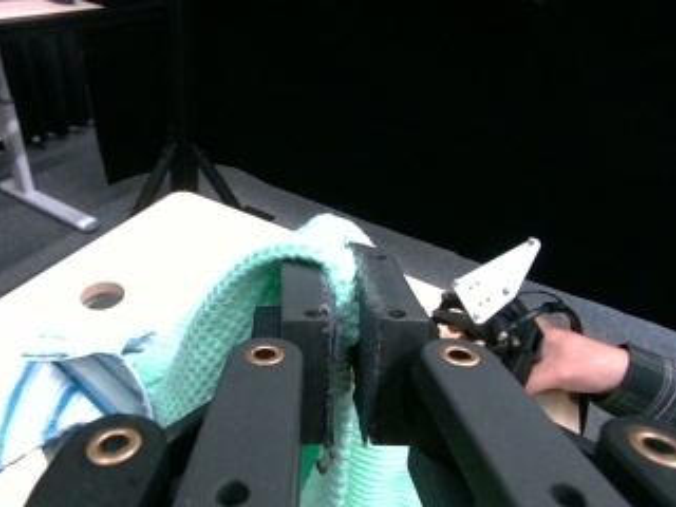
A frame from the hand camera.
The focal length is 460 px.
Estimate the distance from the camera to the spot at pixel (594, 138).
Around 1.25 m
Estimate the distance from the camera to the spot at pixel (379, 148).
Around 1.50 m
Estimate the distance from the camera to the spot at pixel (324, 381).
Around 0.08 m
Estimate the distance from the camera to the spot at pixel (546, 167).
Around 1.33 m
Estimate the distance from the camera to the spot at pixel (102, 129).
Around 1.50 m
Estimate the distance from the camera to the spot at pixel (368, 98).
Around 1.43 m
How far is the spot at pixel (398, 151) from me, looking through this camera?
Around 1.48 m
